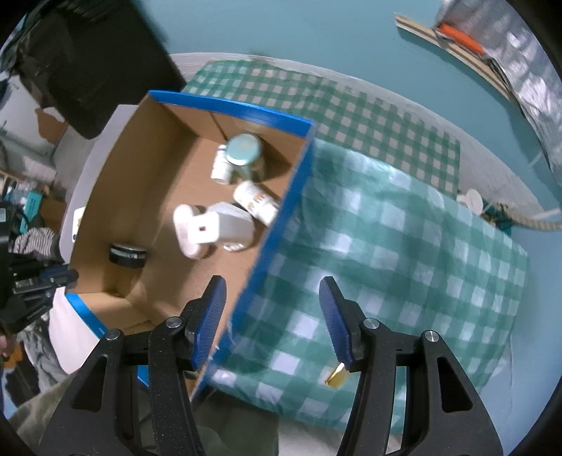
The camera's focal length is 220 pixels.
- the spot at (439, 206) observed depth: 25 centimetres.
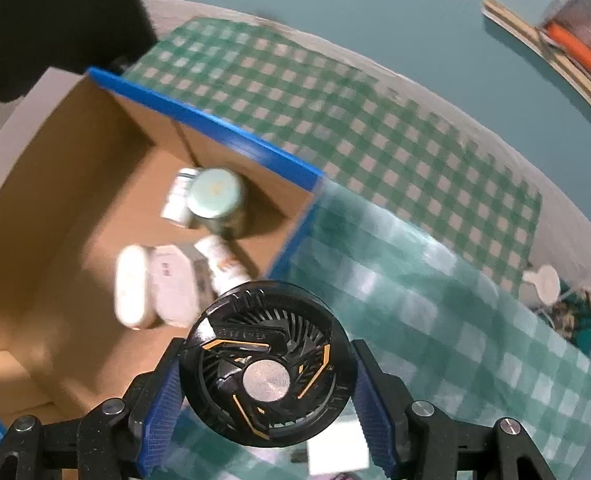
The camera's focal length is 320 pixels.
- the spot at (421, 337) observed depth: 27 centimetres.
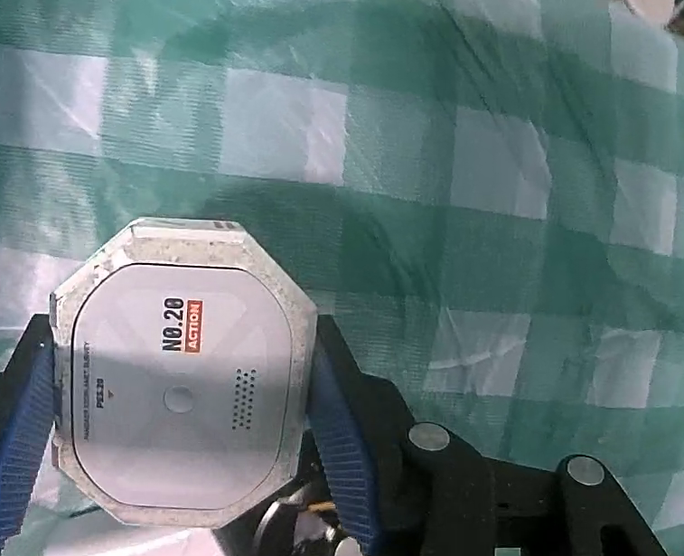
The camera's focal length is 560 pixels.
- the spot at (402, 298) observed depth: 17 centimetres.
